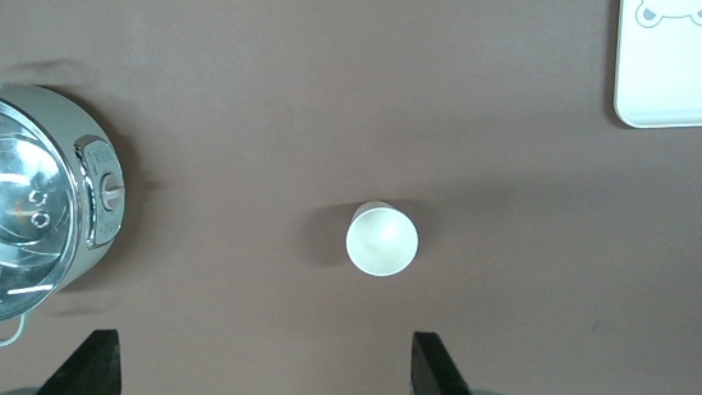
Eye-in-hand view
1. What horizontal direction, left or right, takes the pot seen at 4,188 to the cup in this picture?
Right.
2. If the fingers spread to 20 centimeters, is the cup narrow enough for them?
Yep.
